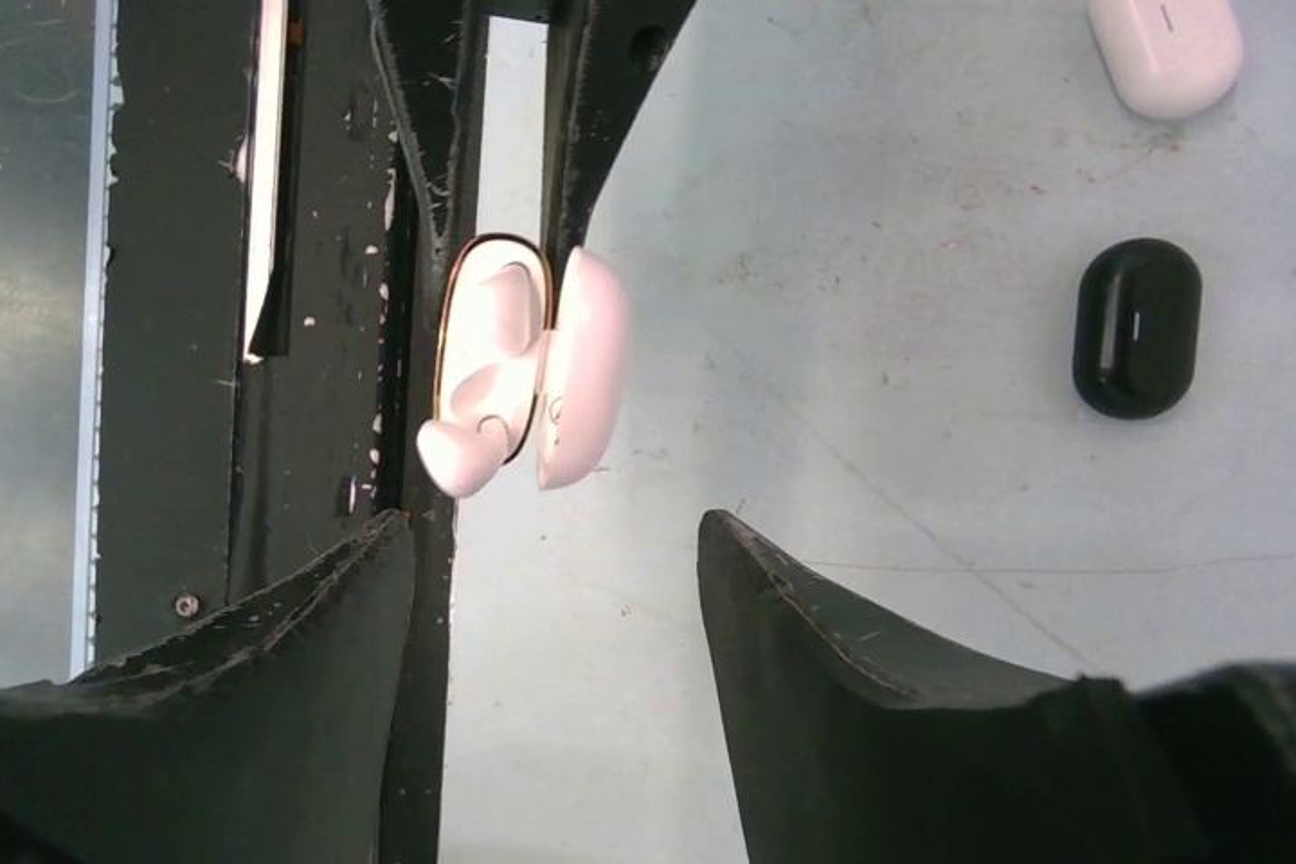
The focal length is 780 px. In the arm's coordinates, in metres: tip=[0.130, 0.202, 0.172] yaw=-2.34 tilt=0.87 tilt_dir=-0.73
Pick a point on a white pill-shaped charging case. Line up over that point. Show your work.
White pill-shaped charging case: pixel (1170, 40)
Where the gripper would land: (579, 472)
Error right in the image ~ 0.213 m
Error up in the image ~ 0.154 m
Image right, in the arm's axes = (cos(yaw), sin(yaw)) = (cos(-2.34), sin(-2.34)) = (-0.696, -0.718)
Image up, in the arm's axes = (-sin(yaw), cos(yaw)) = (0.718, -0.696)
Move = error right * image right + error up * image up = 0.213 * (-0.696, -0.718) + 0.154 * (0.718, -0.696) = (-0.038, -0.260) m
Target = tip + move = (0.130, 0.202) + (-0.038, -0.260) = (0.092, -0.058) m
Distance to move = sqrt((-0.038)**2 + (-0.260)**2) = 0.263 m
Lined up to begin with (within 0.02 m)? 0.263 >= 0.02, so no
